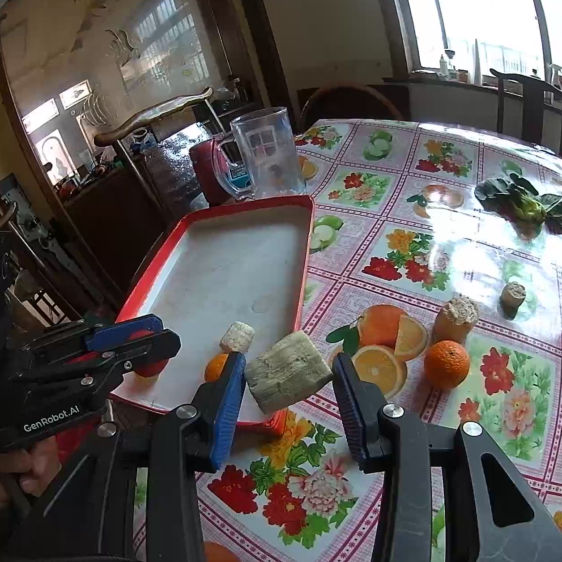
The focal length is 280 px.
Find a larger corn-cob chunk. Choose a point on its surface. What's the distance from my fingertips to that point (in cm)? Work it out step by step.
Where the fingertips would meet: pixel (289, 364), depth: about 12.9 cm
Larger corn-cob chunk: pixel (287, 376), depth: about 10.9 cm
Ahead = object depth - fingertip depth = 10.9 - 12.9 = -2.0 cm
Right of the fingertips: about -0.1 cm
Down from the fingertips: about -0.1 cm
Total distance = sqrt(ahead^2 + right^2 + down^2) = sqrt((-2.0)^2 + (-0.1)^2 + (-0.1)^2) = 2.0 cm
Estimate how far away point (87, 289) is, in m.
1.02
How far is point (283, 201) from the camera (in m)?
0.37
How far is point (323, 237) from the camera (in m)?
0.34
